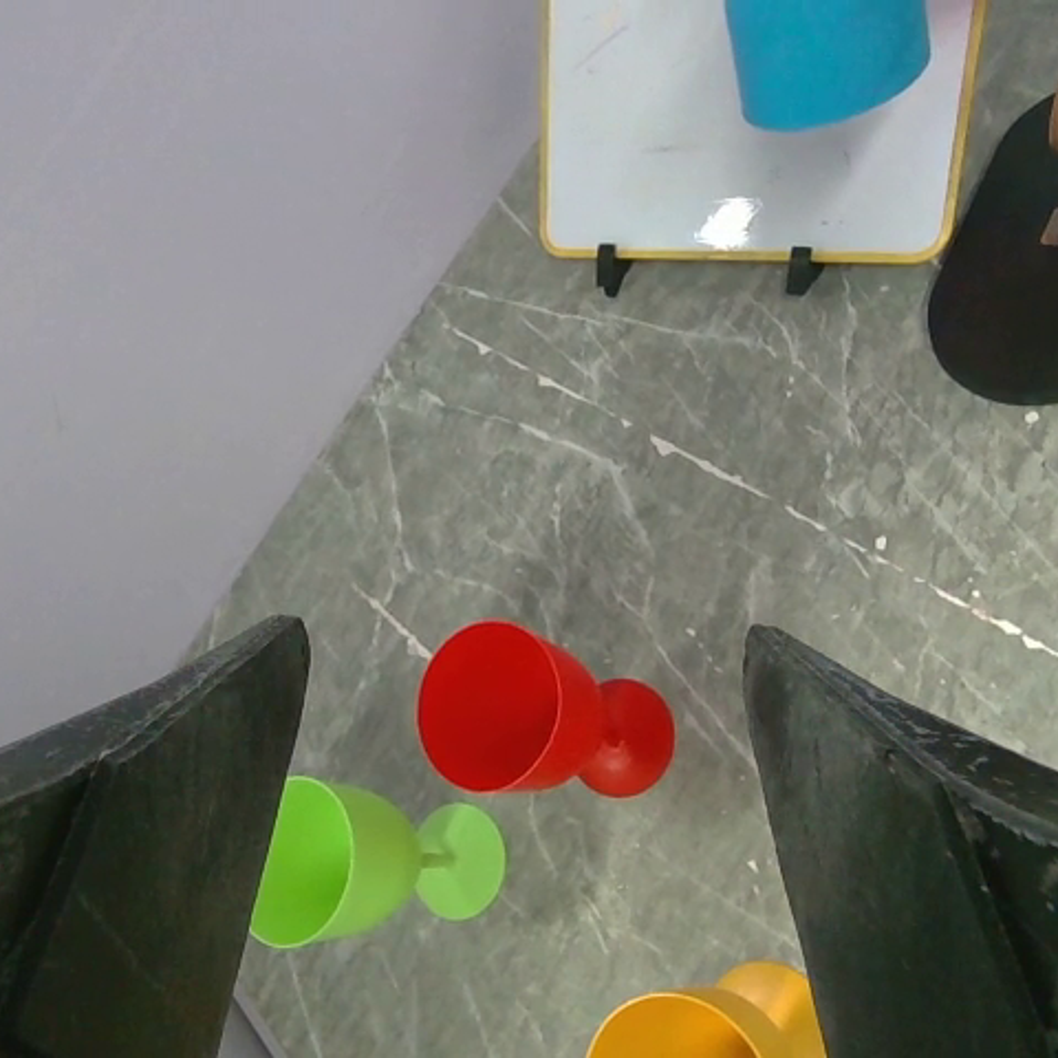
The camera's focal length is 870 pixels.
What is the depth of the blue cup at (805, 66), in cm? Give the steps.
Real size ≈ 7.8 cm
Edge pixels: (737, 66), (924, 66)
Size in pixels = 924 − 737 = 187 px
Distance = focal length × real size ÷ size in pixels = 870 × 7.8 ÷ 187 = 36.3 cm
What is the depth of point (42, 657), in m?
0.675
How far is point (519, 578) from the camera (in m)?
0.632
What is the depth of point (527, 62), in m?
0.723
